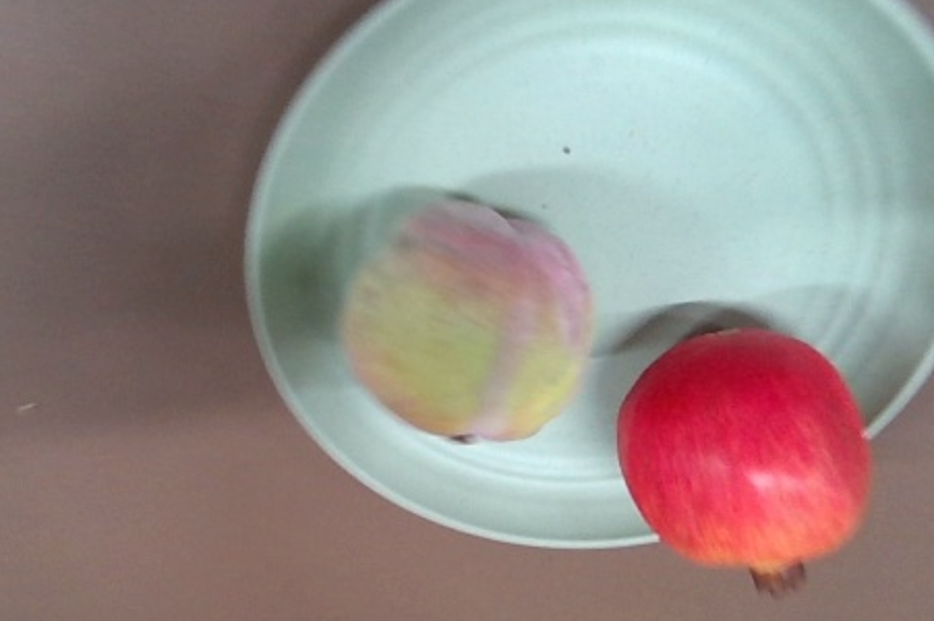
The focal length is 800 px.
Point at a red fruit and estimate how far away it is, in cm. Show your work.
Location: (744, 454)
Endpoints: (657, 362), (840, 545)
Span in the image = sqrt((840 - 657)^2 + (545 - 362)^2) = 259 px
Real span ≈ 7.8 cm
Distance from the camera = focal length * real span / span in the image = 800 * 7.8 / 259 = 24.1 cm
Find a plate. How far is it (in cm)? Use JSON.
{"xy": [688, 90], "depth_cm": 24.3}
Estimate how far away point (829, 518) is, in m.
0.24
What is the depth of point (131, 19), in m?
0.25
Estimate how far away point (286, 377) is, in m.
0.30
